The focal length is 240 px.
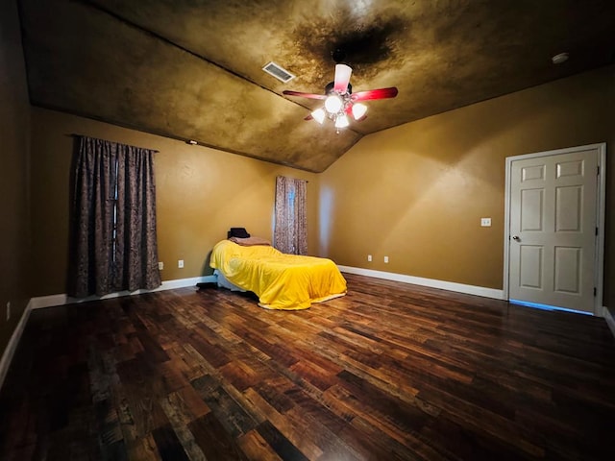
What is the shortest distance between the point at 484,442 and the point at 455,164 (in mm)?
3911

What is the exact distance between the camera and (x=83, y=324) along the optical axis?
254 centimetres

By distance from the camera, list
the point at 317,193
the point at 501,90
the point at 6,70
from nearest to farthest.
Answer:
the point at 6,70 → the point at 501,90 → the point at 317,193

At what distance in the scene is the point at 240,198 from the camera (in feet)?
15.9

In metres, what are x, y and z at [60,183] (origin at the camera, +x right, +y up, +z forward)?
(-3.21, 0.61, 3.13)

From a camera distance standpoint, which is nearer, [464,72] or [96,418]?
[96,418]

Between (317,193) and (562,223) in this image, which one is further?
(317,193)

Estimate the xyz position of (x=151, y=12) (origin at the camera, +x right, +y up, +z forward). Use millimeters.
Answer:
(-1433, 2006, 2215)

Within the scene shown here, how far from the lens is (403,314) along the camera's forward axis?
9.66 ft

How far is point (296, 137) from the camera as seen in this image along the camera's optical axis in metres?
4.75

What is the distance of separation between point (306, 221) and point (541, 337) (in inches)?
176

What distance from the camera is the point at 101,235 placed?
328cm

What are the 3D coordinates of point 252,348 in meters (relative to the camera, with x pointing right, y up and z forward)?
(-0.48, -1.01, 2.08)

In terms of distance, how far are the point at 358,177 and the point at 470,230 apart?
243 cm

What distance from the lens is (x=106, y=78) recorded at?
9.33ft

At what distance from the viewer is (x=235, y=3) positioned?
7.00ft

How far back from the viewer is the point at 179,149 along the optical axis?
4062mm

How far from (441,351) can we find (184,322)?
254 cm

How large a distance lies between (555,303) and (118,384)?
15.8 feet

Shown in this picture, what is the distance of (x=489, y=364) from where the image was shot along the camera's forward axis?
1867mm

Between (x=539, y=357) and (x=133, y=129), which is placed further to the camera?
(x=133, y=129)

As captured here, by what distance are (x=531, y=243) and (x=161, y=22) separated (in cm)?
515

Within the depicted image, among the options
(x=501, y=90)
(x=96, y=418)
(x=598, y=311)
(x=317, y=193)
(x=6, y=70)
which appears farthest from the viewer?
(x=317, y=193)
